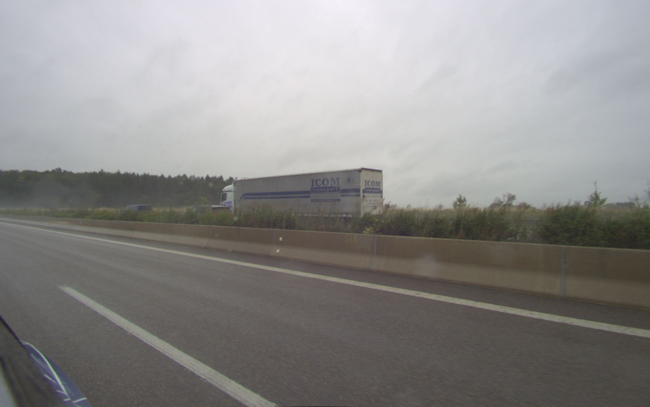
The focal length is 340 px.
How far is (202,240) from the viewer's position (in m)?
12.4

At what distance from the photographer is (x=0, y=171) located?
3719 mm

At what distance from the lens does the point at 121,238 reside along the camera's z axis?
55.1ft

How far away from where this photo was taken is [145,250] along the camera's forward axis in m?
11.7

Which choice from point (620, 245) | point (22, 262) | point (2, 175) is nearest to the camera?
point (2, 175)

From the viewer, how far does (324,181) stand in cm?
2333

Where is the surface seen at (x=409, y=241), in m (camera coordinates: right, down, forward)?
(1.89, 0.81, 7.15)

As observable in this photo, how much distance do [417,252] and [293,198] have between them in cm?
1898

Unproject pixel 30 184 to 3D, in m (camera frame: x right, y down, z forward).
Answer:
(-2.98, -0.18, 3.47)

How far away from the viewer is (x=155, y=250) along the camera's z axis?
12048 millimetres

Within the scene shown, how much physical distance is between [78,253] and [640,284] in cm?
1437

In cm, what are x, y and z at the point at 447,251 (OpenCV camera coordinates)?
(250, 93, 662)

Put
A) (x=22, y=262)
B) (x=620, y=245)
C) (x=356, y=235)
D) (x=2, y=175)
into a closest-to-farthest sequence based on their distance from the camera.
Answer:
(x=2, y=175), (x=620, y=245), (x=356, y=235), (x=22, y=262)

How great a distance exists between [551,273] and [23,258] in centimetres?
1344

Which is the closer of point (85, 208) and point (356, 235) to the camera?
point (356, 235)

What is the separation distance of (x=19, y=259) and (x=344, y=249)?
9.59m

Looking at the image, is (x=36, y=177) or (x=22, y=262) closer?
(x=36, y=177)

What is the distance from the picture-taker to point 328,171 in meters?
23.1

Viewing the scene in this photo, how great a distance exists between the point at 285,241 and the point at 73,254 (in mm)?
7056

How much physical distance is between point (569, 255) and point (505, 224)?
53.1 inches

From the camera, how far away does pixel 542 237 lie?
20.2 feet

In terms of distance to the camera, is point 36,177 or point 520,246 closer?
point 36,177

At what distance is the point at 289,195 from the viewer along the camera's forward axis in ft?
84.3
